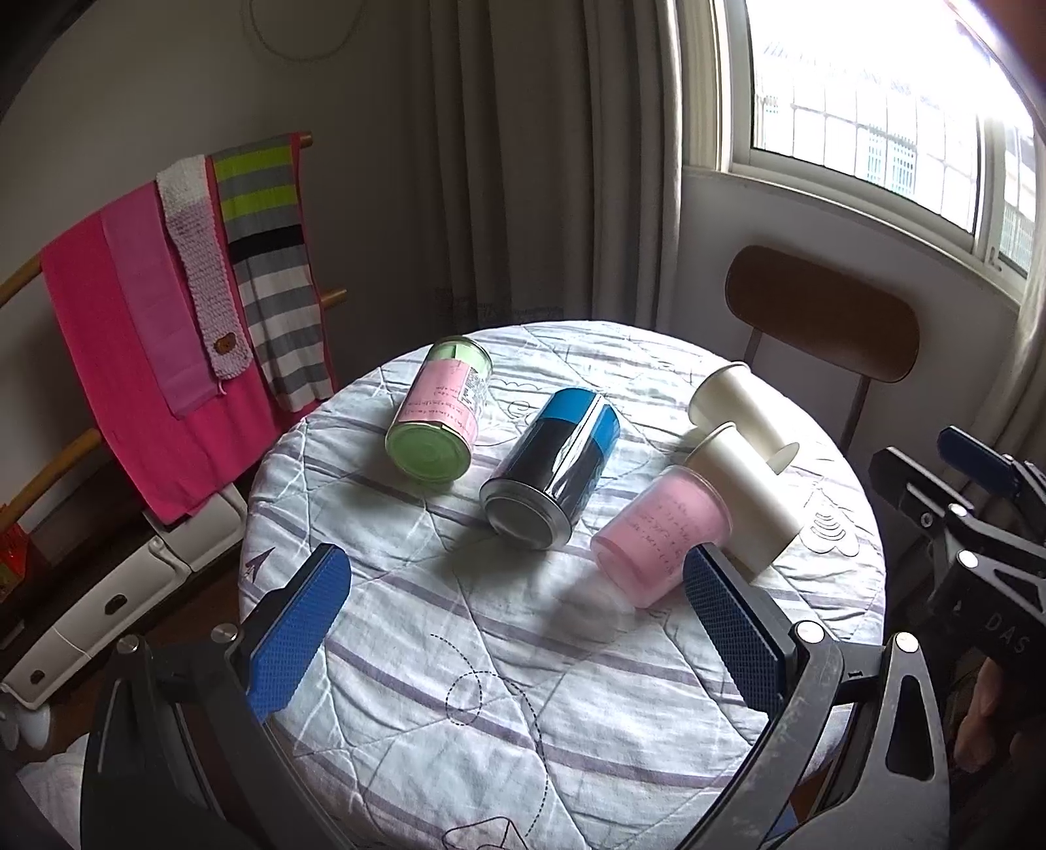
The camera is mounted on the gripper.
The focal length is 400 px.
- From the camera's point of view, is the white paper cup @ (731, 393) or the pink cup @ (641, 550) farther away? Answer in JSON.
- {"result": "white paper cup"}
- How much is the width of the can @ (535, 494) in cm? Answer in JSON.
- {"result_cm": 5.9}
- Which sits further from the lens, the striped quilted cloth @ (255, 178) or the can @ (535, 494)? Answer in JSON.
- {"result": "striped quilted cloth"}
